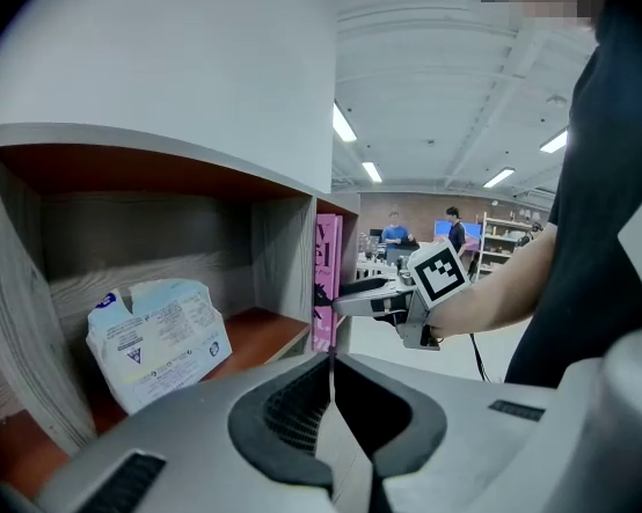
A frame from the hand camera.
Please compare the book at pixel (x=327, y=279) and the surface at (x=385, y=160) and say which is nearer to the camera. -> the book at pixel (x=327, y=279)
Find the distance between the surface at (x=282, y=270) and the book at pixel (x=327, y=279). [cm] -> about 8.0 cm
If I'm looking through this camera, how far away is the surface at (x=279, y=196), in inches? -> about 10.0 in
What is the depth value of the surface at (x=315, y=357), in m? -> about 0.097 m
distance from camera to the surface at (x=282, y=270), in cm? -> about 29.5 cm
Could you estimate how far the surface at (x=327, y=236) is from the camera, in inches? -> about 10.5 in
